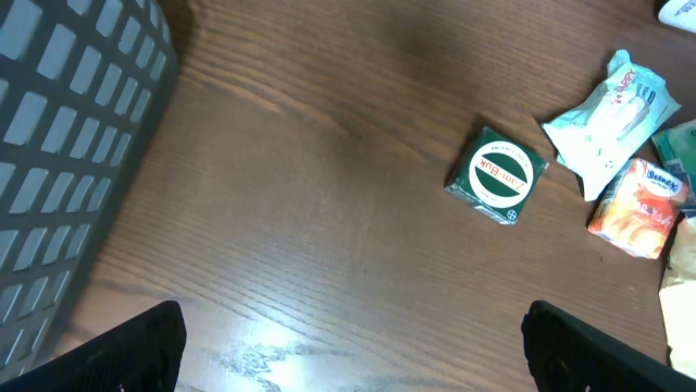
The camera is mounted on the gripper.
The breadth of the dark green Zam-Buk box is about 6.3 cm.
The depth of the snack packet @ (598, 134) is 29.5 cm.
